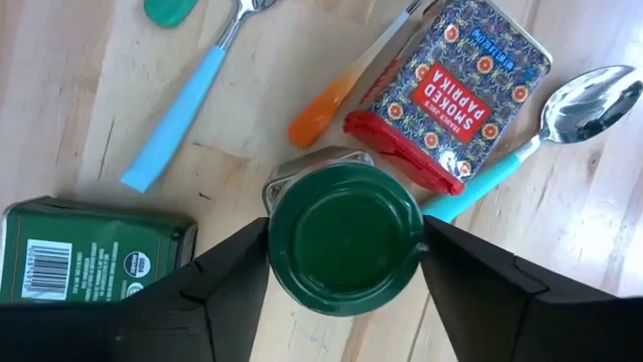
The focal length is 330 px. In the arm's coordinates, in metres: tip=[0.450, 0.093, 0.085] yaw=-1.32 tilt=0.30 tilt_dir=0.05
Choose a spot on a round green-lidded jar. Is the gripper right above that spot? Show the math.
Round green-lidded jar: pixel (347, 226)
Spot straight below the gripper: (352, 235)
Offset right in the image ≈ -0.005 m
Offset up in the image ≈ 0.006 m
Image right, in the arm's axes = (cos(yaw), sin(yaw)) = (cos(-1.32), sin(-1.32)) = (0.248, -0.969)
Image up, in the arm's axes = (-sin(yaw), cos(yaw)) = (0.969, 0.248)
Move = offset right * image right + offset up * image up = -0.005 * (0.248, -0.969) + 0.006 * (0.969, 0.248) = (0.005, 0.006) m
New position = tip + move = (0.450, 0.093) + (0.005, 0.006) = (0.455, 0.099) m
Length of the move = sqrt(0.005^2 + 0.006^2) = 0.008 m
Lined up (within 0.02 m)? 0.008 < 0.02, so yes
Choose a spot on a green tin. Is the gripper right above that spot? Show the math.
Green tin: pixel (85, 252)
Spot straight below the gripper: (352, 235)
Offset right in the image ≈ -0.121 m
Offset up in the image ≈ -0.021 m
Image right, in the arm's axes = (cos(yaw), sin(yaw)) = (cos(-1.32), sin(-1.32)) = (0.248, -0.969)
Image up, in the arm's axes = (-sin(yaw), cos(yaw)) = (0.969, 0.248)
Move = offset right * image right + offset up * image up = -0.121 * (0.248, -0.969) + (-0.021) * (0.969, 0.248) = (-0.050, 0.112) m
New position = tip + move = (0.450, 0.093) + (-0.050, 0.112) = (0.400, 0.205) m
Length of the move = sqrt((-0.050)^2 + 0.112^2) = 0.123 m
Lined up (within 0.02 m)? 0.123 >= 0.02, so no
